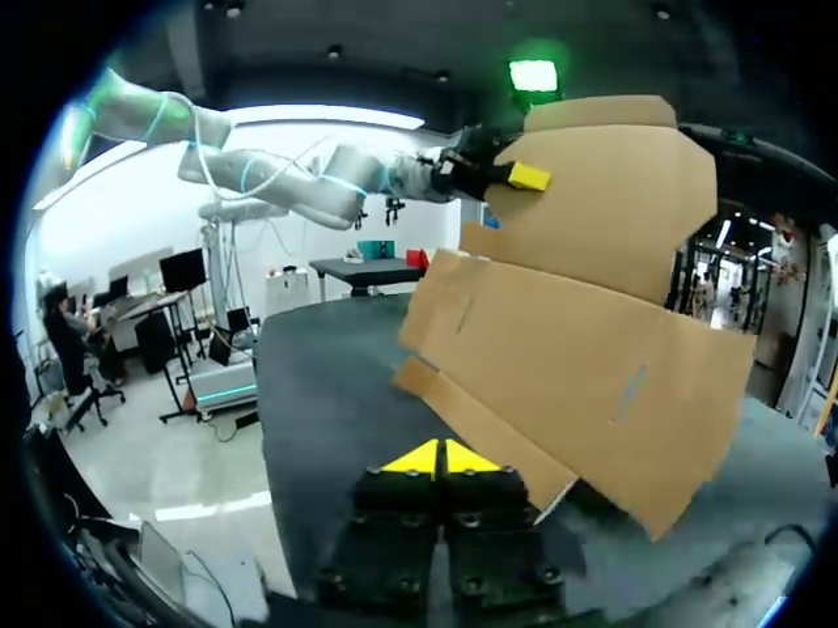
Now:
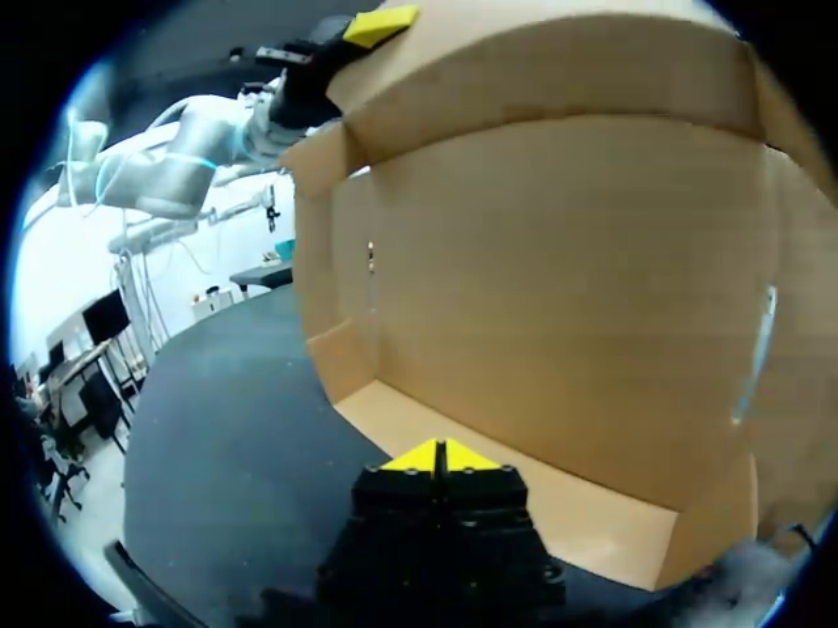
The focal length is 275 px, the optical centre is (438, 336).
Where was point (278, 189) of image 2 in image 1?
hidden
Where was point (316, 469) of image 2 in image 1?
[413, 426]
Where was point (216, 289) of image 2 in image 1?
[293, 269]
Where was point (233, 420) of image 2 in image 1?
[358, 394]
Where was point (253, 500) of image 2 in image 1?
[377, 435]
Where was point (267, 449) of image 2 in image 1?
[384, 413]
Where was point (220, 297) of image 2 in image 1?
[296, 277]
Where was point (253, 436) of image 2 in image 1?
[374, 405]
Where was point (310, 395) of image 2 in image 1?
[409, 390]
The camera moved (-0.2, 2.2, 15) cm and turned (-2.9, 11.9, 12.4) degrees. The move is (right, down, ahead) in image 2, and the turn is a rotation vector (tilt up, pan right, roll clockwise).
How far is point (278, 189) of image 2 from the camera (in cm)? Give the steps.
Same point in image 1: hidden, so can't triangulate
Estimated depth ≈ 178.3 cm
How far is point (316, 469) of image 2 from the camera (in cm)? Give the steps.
Same point in image 1: (413, 426)
Lens distortion: too large to triangulate
Estimated depth ≈ 11.4 cm
